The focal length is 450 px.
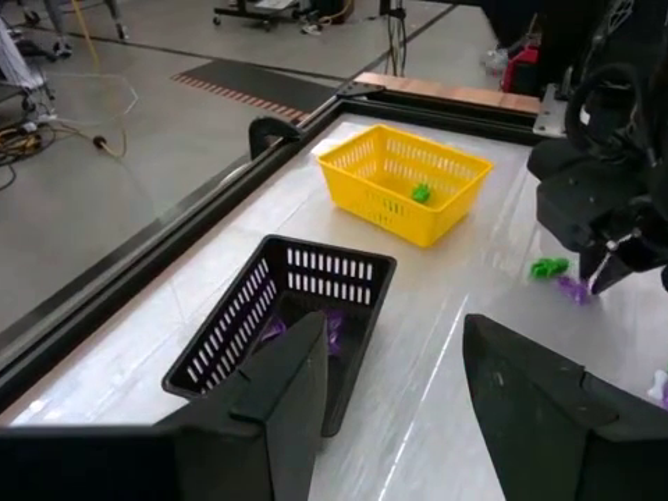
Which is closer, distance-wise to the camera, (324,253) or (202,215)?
(324,253)

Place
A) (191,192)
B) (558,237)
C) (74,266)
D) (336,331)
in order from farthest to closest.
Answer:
(191,192) > (74,266) > (336,331) > (558,237)

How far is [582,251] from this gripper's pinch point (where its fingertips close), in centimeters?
23.5

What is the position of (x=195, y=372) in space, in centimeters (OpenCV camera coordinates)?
(-9.0, 7.9, 29.7)

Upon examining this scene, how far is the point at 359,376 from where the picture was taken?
333mm

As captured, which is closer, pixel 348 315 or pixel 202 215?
pixel 348 315

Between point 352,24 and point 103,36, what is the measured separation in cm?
222.1

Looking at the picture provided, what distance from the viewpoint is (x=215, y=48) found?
3760 millimetres

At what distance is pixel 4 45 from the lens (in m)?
2.769

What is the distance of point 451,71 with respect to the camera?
3003 millimetres

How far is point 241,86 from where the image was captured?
3083 mm

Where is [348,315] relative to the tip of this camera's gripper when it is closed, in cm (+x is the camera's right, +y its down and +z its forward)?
(-0.3, 3.3, 26.4)

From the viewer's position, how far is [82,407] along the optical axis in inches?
12.79

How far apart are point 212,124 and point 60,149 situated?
2.678 feet

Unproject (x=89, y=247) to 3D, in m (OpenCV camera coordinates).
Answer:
(-0.981, -0.014, 1.857)

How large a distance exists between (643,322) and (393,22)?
38.77 inches

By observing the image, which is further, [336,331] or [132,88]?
[132,88]

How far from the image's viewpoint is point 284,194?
52.5 cm

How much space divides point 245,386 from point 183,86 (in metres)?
3.436

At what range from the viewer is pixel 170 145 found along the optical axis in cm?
249.3

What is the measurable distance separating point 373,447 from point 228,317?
13.5cm

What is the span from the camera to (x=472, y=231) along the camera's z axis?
458 mm

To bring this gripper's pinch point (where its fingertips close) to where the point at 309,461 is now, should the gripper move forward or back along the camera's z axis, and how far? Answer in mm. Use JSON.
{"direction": "back", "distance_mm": 24}

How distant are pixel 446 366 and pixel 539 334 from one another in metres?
0.085

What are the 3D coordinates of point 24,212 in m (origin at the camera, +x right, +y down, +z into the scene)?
(-1.383, -0.171, 2.073)

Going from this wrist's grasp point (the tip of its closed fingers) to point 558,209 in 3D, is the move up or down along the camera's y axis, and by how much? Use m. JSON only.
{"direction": "up", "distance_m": 0.047}

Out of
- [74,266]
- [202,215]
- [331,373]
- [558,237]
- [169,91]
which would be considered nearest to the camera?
[558,237]
